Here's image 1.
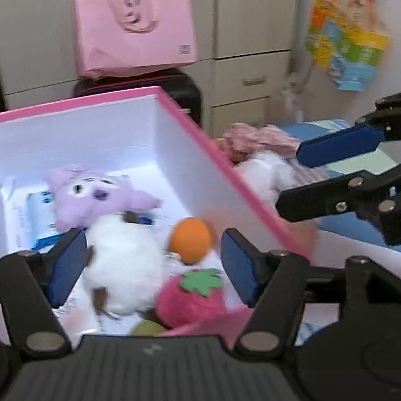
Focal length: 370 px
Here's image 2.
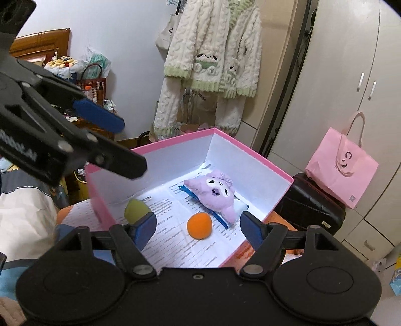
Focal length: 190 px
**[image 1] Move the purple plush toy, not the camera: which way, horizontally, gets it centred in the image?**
right

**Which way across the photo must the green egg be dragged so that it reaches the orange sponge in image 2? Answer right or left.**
right

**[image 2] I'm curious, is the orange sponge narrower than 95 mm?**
yes

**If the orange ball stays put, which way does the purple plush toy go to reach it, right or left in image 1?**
right

